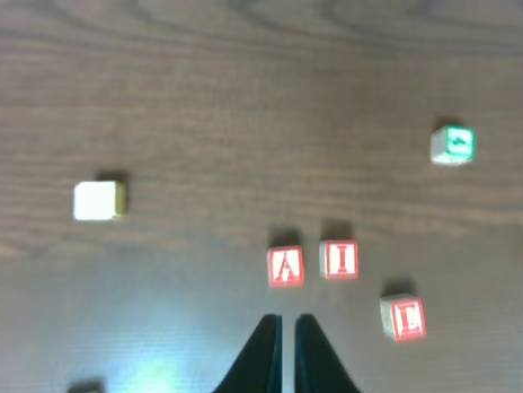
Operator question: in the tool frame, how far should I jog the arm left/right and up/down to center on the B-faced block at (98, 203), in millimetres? 165 left, then 69 down
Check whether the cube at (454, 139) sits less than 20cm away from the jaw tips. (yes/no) no
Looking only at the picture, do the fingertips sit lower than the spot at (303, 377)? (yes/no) no
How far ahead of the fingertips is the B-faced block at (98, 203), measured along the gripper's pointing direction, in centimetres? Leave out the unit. 21.6
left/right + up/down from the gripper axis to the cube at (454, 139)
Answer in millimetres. 165 right, then 29 down
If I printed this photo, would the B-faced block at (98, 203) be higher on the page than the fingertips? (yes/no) yes
